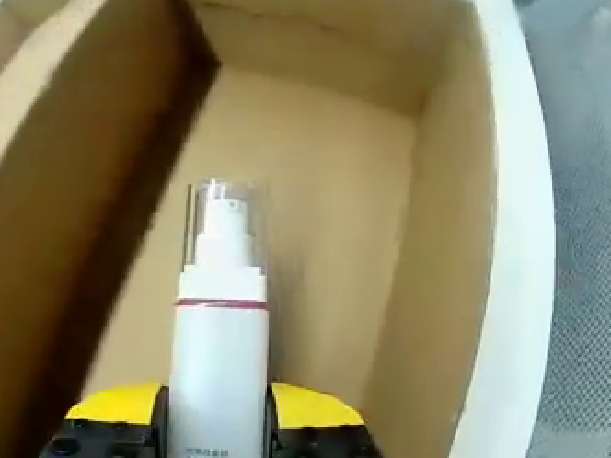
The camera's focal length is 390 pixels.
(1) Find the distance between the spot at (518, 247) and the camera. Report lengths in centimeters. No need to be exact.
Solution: 21 centimeters
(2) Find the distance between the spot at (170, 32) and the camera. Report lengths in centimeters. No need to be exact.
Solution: 18 centimeters
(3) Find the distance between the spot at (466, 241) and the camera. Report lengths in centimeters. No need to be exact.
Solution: 12 centimeters
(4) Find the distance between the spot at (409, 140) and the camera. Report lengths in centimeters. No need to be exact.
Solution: 22 centimeters
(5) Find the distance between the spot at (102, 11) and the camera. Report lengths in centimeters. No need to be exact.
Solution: 12 centimeters
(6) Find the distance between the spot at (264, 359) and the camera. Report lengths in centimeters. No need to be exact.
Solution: 10 centimeters
